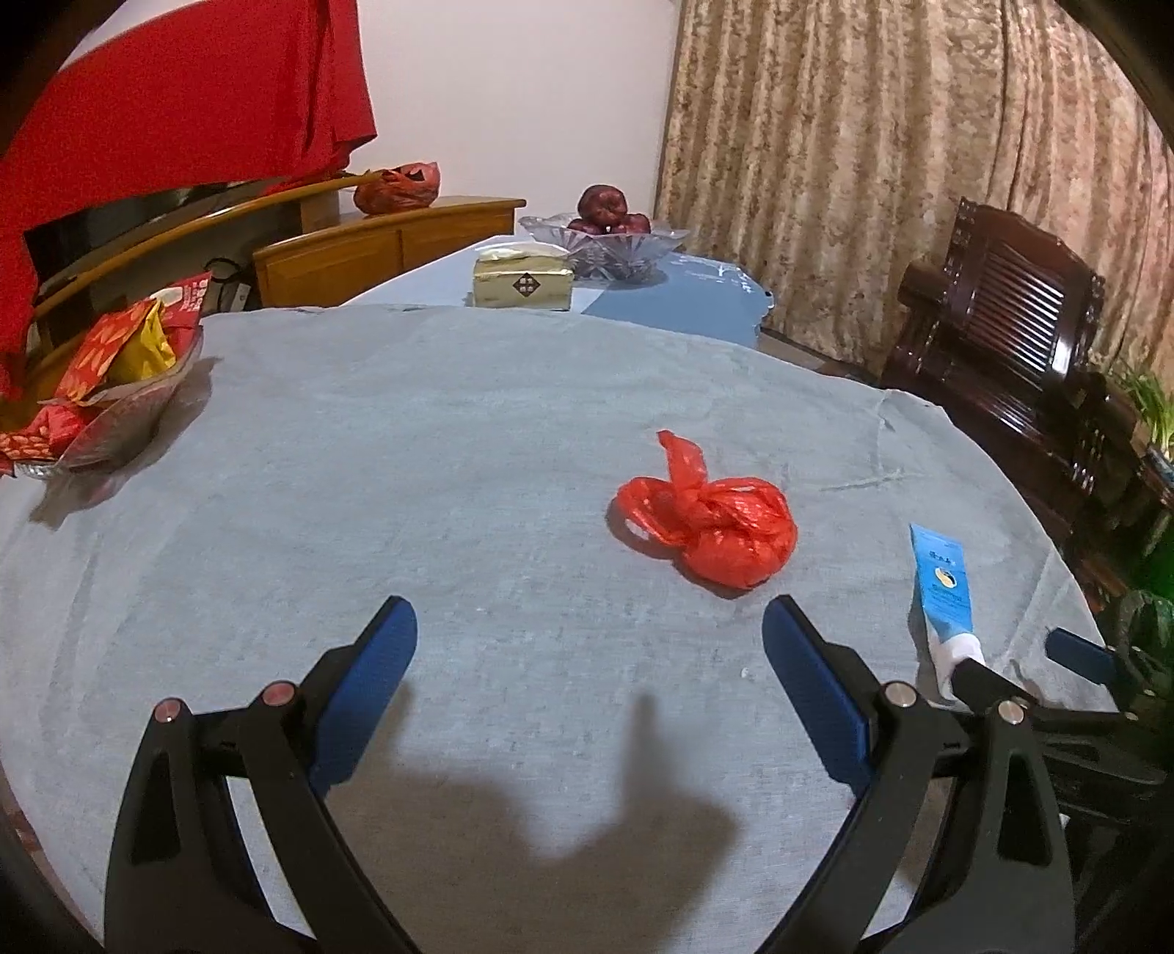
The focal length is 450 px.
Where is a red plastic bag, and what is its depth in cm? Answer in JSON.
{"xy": [735, 528], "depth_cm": 20.2}
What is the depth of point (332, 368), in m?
0.37
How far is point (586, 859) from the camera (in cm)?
11.6
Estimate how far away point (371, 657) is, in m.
0.09
